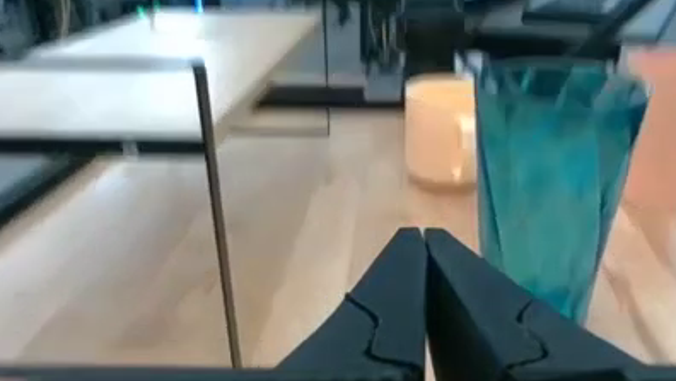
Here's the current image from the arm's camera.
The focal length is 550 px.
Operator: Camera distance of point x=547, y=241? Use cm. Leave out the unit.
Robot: 28.2
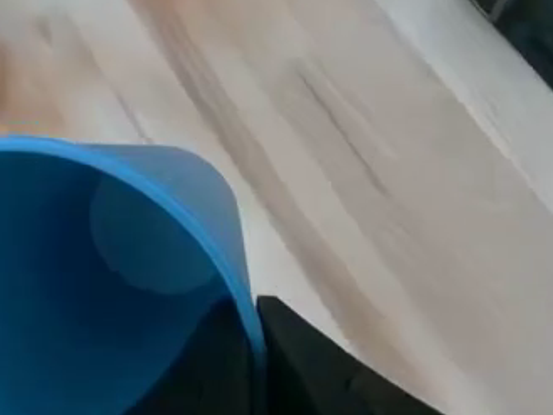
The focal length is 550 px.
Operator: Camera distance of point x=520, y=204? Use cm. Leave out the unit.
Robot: 34.5
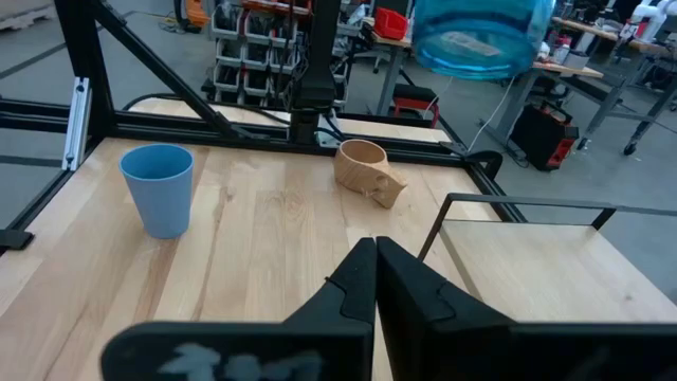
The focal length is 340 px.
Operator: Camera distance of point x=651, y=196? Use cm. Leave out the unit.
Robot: 278.0
